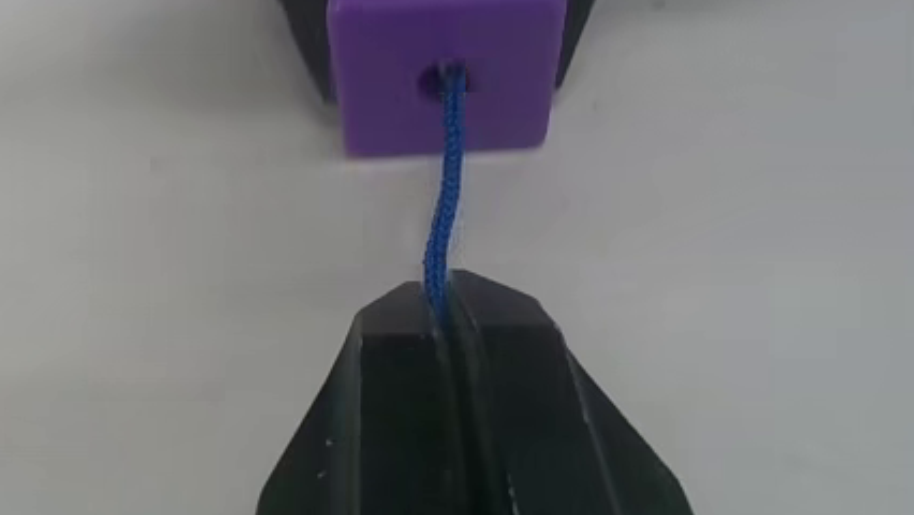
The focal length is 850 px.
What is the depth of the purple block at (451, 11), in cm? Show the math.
Physical size ≈ 2.9 cm
Edges: (328, 19), (566, 4)
Size in the image = √((566 - 328)² + (19 - 4)²) = 238 px
Distance = focal length × physical size / size in the image = 850 × 2.9 / 238 = 10.4 cm
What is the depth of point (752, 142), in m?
0.120
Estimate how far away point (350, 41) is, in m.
0.108
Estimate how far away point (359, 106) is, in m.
0.116
